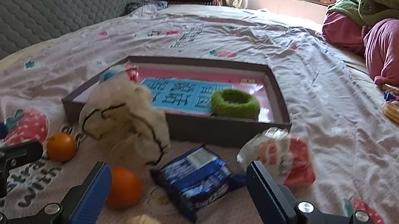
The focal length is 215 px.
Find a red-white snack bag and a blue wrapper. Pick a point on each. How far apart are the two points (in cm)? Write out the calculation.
Red-white snack bag: at (283, 156), depth ≈ 16.3 cm
Blue wrapper: at (200, 182), depth ≈ 17.1 cm
Offset across the image ≈ 7.4 cm
Depth offset = 17.1 - 16.3 = 0.8 cm
Straight-line distance = √(offset across the image² + depth offset²) = √(7.4² + 0.8²) = 7.4 cm
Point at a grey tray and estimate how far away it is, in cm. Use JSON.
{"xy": [227, 130], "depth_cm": 22.9}
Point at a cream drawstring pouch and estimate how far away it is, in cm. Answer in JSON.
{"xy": [126, 121], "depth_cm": 22.3}
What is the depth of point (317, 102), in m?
0.316
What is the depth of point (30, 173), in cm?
19.5
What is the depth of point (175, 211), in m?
0.174
